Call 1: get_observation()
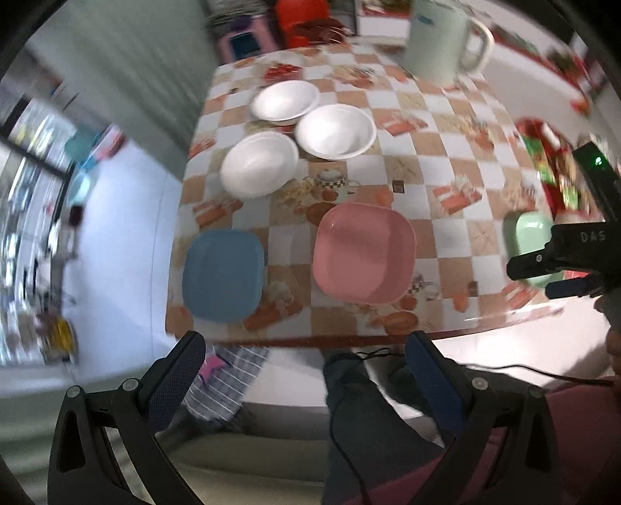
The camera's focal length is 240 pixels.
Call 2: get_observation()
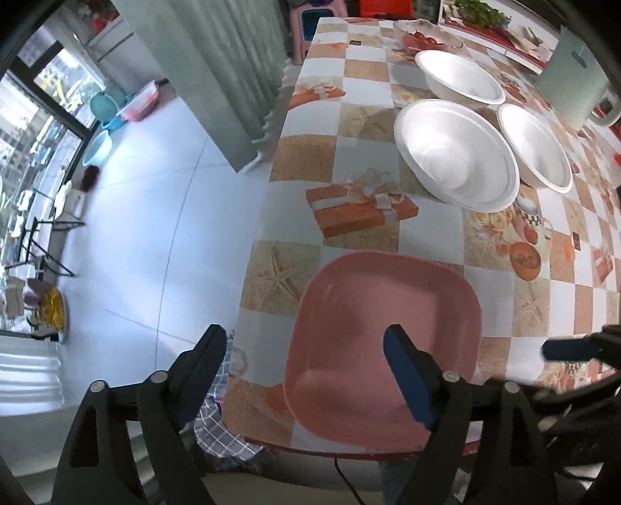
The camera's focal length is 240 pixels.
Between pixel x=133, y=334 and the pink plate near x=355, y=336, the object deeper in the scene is pixel x=133, y=334.
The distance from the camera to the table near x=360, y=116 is 243mm.
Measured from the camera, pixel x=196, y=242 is 953mm away.
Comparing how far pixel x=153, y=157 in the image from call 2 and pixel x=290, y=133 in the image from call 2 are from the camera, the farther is pixel x=153, y=157 in the image from call 2.
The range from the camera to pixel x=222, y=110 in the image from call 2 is 647mm.
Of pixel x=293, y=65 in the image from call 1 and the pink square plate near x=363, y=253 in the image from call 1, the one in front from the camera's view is the pink square plate near x=363, y=253 in the image from call 1.
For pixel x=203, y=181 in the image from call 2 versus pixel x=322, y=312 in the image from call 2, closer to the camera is pixel x=322, y=312 in the image from call 2.
